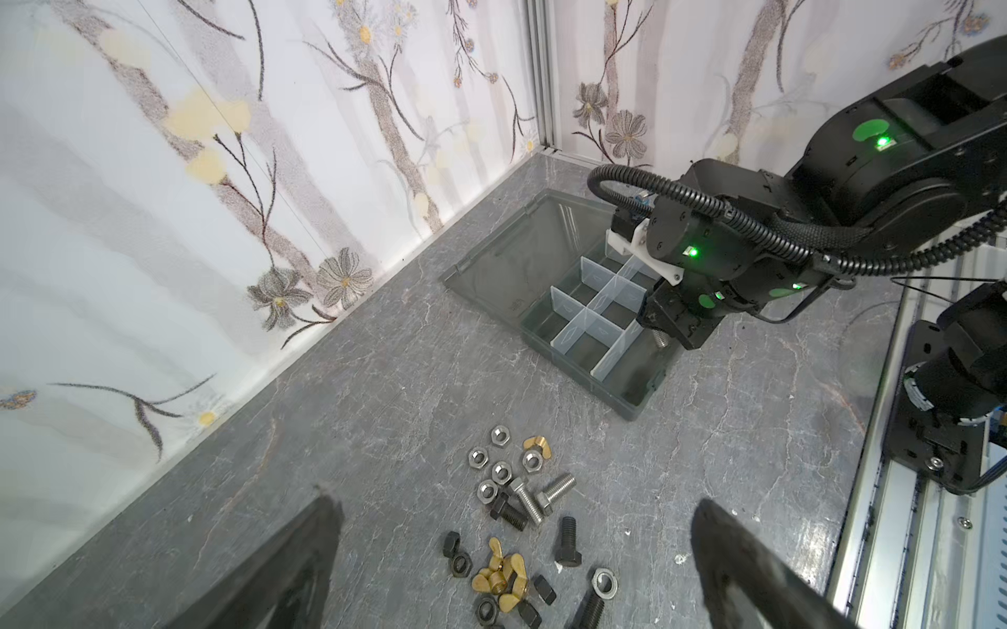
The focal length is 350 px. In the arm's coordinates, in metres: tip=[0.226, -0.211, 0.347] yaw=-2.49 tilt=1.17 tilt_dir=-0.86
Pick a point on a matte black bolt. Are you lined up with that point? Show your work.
Matte black bolt: at (568, 557)
Where the gripper would land if it went straight down: (560, 590)
Error right in the picture ≈ 0.010 m
Error up in the picture ≈ 0.025 m
Picture right, in the arm's axes = (cos(yaw), sin(yaw)) = (cos(-2.49), sin(-2.49)) = (-0.795, -0.606)
Picture up, in the arm's axes = (-sin(yaw), cos(yaw)) = (0.606, -0.795)
Move = error right × picture right + error up × picture up = 0.010 × (-0.795, -0.606) + 0.025 × (0.606, -0.795) = (0.007, -0.026) m
Target = tip + move = (0.226, -0.211) + (0.007, -0.026) = (0.233, -0.237) m
Distance to move = √(0.007² + (-0.026)²) = 0.027 m
Lined up (within 0.02 m)? 0.027 ≥ 0.02, so no
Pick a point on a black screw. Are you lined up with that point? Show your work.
Black screw: at (596, 606)
Where the gripper would land if it went straight down: (560, 590)
Error right in the picture ≈ 0.032 m
Error up in the picture ≈ -0.012 m
Picture right, in the arm's axes = (cos(yaw), sin(yaw)) = (cos(-2.49), sin(-2.49)) = (-0.795, -0.606)
Picture up, in the arm's axes = (-sin(yaw), cos(yaw)) = (0.606, -0.795)
Move = error right × picture right + error up × picture up = 0.032 × (-0.795, -0.606) + (-0.012) × (0.606, -0.795) = (-0.033, -0.010) m
Target = tip + move = (0.226, -0.211) + (-0.033, -0.010) = (0.193, -0.221) m
Distance to move = √((-0.033)² + (-0.010)²) = 0.034 m
Lined up (within 0.02 m)? 0.034 ≥ 0.02, so no
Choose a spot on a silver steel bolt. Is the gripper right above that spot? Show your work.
Silver steel bolt: at (519, 488)
Where the gripper would land if it went straight down: (560, 590)
Error right in the picture ≈ -0.038 m
Error up in the picture ≈ 0.087 m
Picture right, in the arm's axes = (cos(yaw), sin(yaw)) = (cos(-2.49), sin(-2.49)) = (-0.795, -0.606)
Picture up, in the arm's axes = (-sin(yaw), cos(yaw)) = (0.606, -0.795)
Move = error right × picture right + error up × picture up = -0.038 × (-0.795, -0.606) + 0.087 × (0.606, -0.795) = (0.083, -0.046) m
Target = tip + move = (0.226, -0.211) + (0.083, -0.046) = (0.309, -0.257) m
Distance to move = √(0.083² + (-0.046)²) = 0.095 m
Lined up (within 0.02 m)? 0.095 ≥ 0.02, so no
